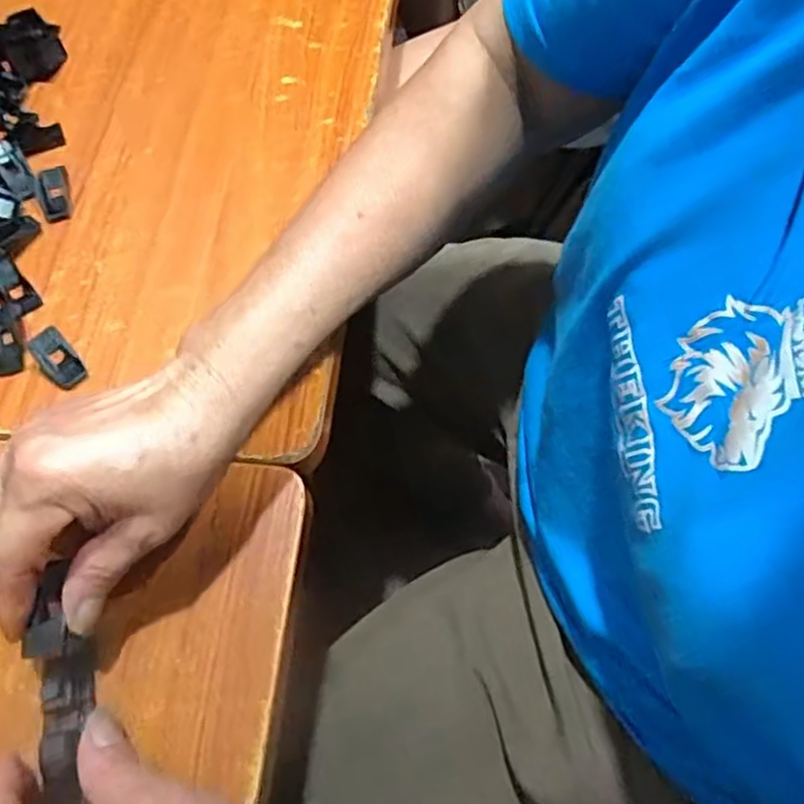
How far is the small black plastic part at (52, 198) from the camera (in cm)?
44.6
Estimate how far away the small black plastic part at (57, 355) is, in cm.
39.4
